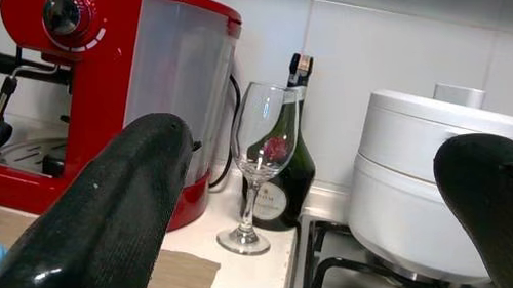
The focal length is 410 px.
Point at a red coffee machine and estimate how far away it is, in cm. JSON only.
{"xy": [135, 46], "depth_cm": 44.0}
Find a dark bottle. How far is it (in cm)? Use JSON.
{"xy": [279, 200], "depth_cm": 53.3}
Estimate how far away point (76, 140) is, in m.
0.455
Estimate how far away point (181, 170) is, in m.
0.097
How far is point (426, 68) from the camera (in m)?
0.629
